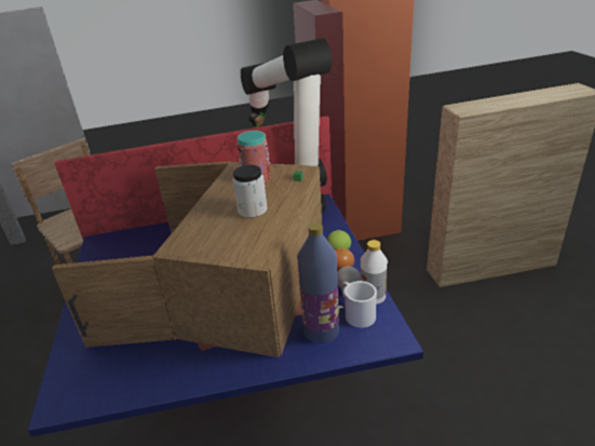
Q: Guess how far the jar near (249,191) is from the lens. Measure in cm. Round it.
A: From where the picture was taken, the jar near (249,191) is about 112 cm away.
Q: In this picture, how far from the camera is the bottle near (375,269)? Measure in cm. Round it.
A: In camera coordinates, the bottle near (375,269) has a depth of 121 cm.
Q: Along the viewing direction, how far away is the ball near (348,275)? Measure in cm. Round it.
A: The distance between the lens and the ball near (348,275) is 128 cm.
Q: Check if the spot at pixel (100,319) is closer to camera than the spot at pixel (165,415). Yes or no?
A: yes
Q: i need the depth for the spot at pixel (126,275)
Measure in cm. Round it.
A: The spot at pixel (126,275) appears at a camera distance of 107 cm.
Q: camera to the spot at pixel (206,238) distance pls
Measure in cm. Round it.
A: The scene depth at the spot at pixel (206,238) is 111 cm.
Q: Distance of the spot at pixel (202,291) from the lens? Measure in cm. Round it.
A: The picture puts the spot at pixel (202,291) at a depth of 107 cm.
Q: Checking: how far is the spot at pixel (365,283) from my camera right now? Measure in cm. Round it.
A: Measured from the camera, the spot at pixel (365,283) is 121 cm away.
